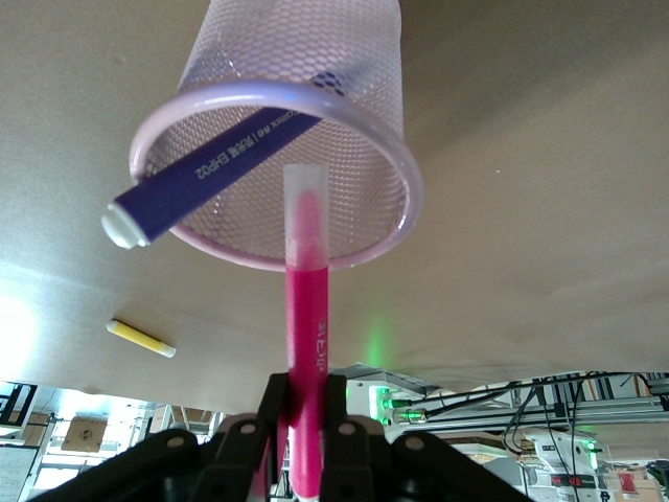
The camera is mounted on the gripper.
Depth of the surface at column 46, row 199 from the viewer in cm?
29.3 centimetres
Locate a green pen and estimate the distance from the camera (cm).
I don't see a green pen.
what depth is the dark purple pen at column 210, row 162 at
Report lengths in cm.
12.0 centimetres
Estimate how far from the lens the surface at column 108, row 264 is. Report lengths in cm.
38.1 centimetres
